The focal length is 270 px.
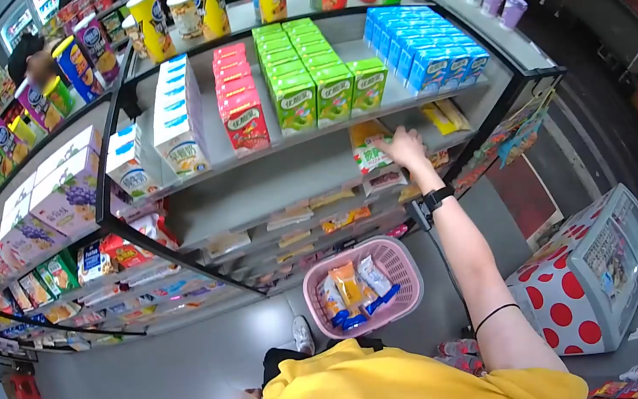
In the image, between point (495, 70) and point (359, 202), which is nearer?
point (495, 70)

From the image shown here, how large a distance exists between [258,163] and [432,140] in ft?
1.580

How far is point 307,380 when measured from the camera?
42.6 cm

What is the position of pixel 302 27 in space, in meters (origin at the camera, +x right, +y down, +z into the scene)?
(-0.042, -0.368, 0.484)

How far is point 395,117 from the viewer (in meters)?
0.691

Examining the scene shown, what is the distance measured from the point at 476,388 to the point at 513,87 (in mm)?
689

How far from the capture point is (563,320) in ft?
3.083

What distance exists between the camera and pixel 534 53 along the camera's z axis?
55.1 cm

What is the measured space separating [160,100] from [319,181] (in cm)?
44.2

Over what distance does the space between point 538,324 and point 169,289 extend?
2.070 m

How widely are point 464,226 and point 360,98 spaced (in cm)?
30.1

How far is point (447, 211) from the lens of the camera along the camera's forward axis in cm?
45.6

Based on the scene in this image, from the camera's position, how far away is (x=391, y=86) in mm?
562

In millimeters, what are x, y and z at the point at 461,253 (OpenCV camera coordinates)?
(255, 101, 423)

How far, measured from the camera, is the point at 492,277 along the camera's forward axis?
365 millimetres

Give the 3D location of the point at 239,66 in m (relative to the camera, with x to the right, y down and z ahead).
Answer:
(-0.148, -0.239, 0.423)

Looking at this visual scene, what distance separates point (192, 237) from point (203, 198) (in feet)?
0.330

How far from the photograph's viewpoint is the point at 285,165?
2.204 ft

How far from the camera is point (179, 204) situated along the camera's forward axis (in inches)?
23.68
